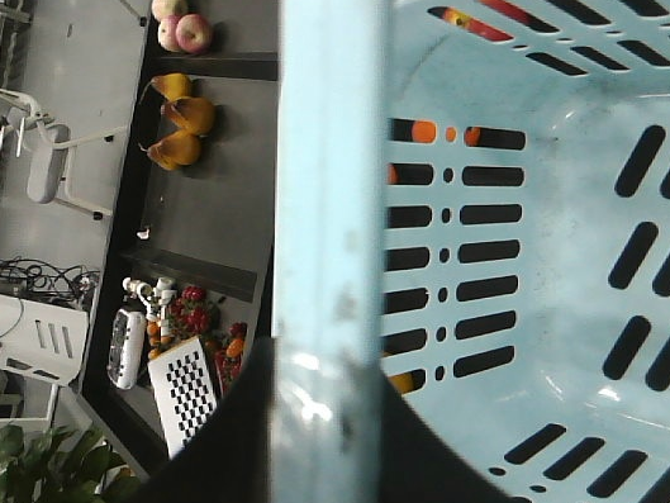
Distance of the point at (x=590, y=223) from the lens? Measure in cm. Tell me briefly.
The point at (x=590, y=223) sits about 29.6 cm away.
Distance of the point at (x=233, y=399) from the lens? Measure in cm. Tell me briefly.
The point at (x=233, y=399) sits about 9.3 cm away.
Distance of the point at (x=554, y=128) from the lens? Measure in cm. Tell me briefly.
The point at (x=554, y=128) sits about 29.2 cm away.
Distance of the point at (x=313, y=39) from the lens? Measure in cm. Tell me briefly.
The point at (x=313, y=39) sits about 8.1 cm away.
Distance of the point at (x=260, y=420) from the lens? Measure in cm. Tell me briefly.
The point at (x=260, y=420) sits about 8.8 cm away.
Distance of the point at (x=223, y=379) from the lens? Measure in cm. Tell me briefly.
The point at (x=223, y=379) sits about 108.3 cm away.
